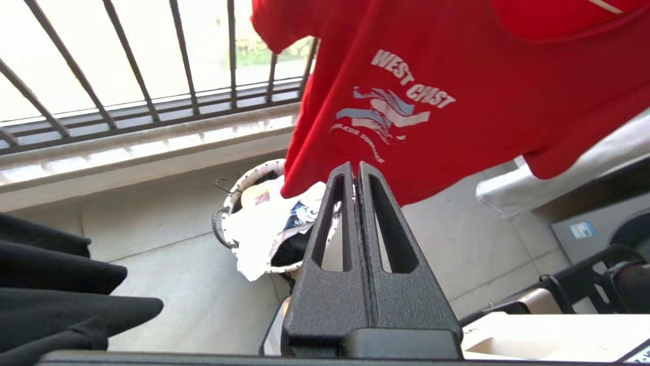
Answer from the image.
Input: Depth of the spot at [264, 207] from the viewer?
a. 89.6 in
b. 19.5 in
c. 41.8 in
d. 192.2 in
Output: c
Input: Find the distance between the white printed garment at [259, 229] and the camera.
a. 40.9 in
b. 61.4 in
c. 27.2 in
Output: a
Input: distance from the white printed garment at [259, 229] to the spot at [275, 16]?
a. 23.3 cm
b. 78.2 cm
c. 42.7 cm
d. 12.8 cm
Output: b
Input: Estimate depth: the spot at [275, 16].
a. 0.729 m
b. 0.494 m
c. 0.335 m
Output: c
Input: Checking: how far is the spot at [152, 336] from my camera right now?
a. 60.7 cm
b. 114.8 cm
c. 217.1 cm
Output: b
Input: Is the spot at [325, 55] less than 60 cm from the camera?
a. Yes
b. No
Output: a
